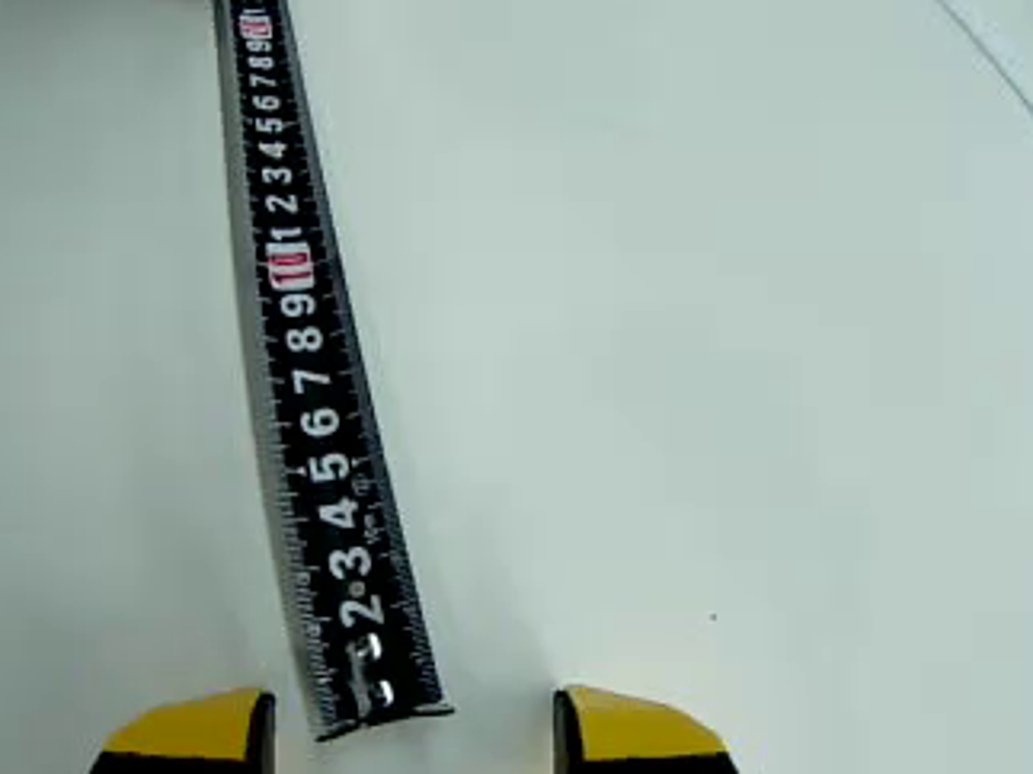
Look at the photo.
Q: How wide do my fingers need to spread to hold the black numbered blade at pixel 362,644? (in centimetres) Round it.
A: 2cm.
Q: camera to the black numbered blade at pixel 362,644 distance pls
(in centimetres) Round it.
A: 12cm.
